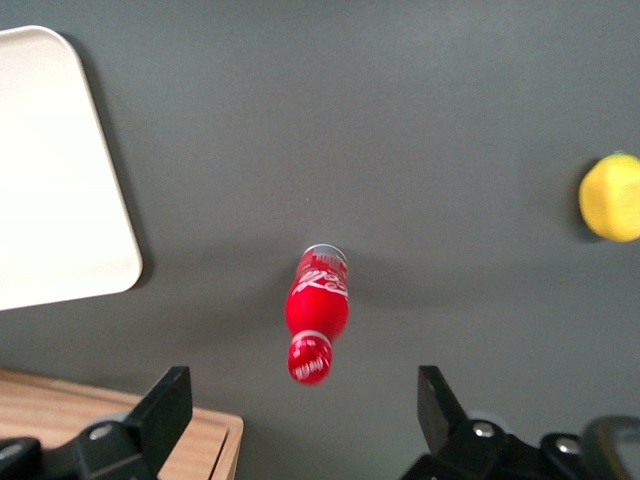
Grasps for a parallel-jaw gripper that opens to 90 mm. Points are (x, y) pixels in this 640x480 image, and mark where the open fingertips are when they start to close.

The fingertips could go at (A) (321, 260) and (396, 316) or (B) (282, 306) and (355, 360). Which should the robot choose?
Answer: B

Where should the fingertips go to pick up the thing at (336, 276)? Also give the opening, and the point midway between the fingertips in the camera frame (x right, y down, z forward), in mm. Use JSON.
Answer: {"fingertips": [[276, 325], [350, 332]], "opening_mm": 49, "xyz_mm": [-8, 59, 256]}

